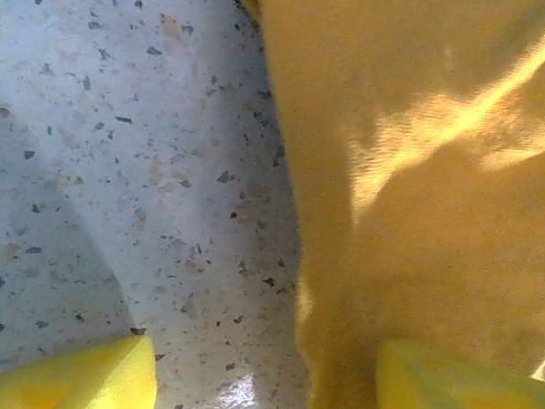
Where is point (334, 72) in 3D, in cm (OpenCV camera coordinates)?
(1.3, -2.8, 9.3)

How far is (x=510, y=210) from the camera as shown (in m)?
0.11

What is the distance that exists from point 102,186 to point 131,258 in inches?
0.63

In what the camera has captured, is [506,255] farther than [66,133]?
Yes

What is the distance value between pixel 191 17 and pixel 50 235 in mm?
52

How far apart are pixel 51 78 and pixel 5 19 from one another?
0.041ft

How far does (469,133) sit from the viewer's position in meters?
0.10

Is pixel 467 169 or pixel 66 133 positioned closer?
pixel 66 133

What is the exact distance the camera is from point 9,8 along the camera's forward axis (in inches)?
2.96

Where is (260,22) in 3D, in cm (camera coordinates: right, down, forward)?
(-0.2, -3.8, 9.0)

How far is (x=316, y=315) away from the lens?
0.309 ft

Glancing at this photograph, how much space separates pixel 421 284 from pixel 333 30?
0.06m

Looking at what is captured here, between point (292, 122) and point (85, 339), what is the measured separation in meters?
0.06

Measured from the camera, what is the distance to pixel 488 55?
4.01 inches

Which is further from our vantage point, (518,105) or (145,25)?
(518,105)

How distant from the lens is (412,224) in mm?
101

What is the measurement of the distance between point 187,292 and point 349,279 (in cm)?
3.6

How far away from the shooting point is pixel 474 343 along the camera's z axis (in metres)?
0.11

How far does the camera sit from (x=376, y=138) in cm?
9.3

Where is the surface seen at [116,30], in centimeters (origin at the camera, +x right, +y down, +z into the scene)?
(-3.0, -3.4, 8.3)

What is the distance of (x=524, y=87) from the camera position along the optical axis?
4.18 inches
